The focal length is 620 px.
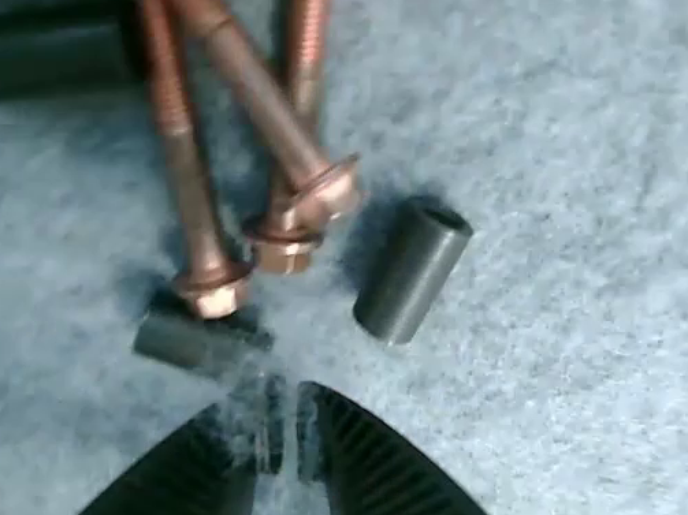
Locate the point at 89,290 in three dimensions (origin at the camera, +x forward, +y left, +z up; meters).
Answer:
(0.168, 0.070, -0.009)

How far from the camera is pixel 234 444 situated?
0.103 m

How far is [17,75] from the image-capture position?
13.0 centimetres

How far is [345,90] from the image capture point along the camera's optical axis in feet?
0.473

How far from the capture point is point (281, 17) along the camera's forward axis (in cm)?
13.8

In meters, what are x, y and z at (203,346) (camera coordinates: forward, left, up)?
(0.158, 0.036, -0.023)

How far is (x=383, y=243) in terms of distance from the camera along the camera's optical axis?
0.528 ft

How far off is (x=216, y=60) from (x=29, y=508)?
167 millimetres

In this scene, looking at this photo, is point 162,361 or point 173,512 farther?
point 162,361

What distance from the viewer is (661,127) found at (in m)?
0.147

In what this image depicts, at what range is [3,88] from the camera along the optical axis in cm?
13.2

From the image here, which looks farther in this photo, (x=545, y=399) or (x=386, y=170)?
(x=545, y=399)

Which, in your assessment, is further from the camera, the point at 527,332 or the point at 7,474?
the point at 7,474

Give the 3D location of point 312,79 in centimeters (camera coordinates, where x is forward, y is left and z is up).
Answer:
(13.7, 0.7, 3.9)

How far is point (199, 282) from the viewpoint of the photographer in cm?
15.2

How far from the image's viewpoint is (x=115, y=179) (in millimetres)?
155

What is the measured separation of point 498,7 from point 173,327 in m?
0.108

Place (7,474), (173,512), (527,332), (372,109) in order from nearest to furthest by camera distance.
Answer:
(173,512) → (372,109) → (527,332) → (7,474)

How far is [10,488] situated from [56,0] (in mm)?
155

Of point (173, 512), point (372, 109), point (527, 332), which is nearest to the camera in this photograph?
point (173, 512)

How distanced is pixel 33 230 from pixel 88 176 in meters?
0.022

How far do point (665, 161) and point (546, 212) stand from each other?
0.096 ft

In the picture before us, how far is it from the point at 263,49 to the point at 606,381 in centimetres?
13.2
